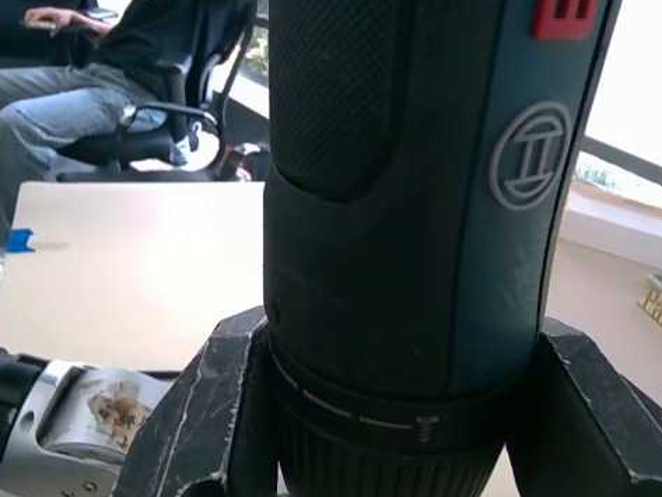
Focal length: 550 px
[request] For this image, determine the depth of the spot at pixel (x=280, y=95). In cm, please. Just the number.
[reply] 6.4
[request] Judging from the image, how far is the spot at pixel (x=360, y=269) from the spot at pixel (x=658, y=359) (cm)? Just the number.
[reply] 49.3
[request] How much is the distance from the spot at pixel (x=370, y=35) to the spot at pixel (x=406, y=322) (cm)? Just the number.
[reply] 3.1
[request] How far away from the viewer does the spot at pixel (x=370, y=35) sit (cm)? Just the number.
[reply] 5.5
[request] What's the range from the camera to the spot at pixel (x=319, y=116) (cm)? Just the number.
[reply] 5.9
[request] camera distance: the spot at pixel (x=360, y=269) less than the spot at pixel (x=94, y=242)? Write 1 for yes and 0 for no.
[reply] 1
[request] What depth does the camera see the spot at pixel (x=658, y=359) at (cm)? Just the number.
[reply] 45.8
